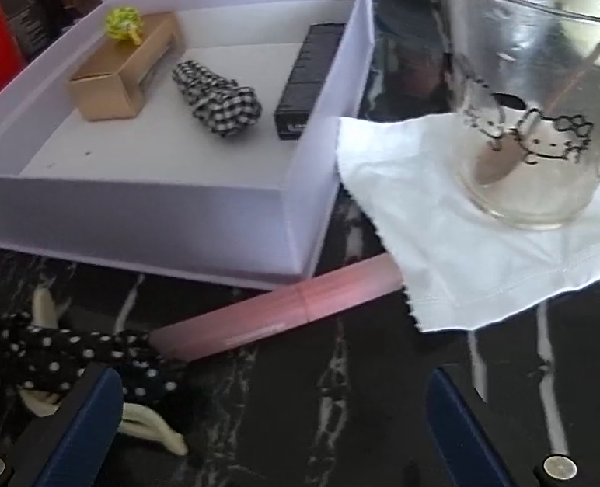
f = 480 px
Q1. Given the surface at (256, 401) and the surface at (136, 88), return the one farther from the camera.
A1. The surface at (136, 88).

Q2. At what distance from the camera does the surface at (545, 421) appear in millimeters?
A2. 148 mm.

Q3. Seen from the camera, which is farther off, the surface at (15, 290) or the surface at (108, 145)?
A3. The surface at (108, 145).

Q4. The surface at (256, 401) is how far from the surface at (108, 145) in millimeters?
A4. 201 mm.

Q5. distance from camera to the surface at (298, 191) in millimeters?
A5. 174 mm.

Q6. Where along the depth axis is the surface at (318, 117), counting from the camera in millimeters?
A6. 191 mm.

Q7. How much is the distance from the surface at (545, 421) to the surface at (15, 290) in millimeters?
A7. 256 mm.

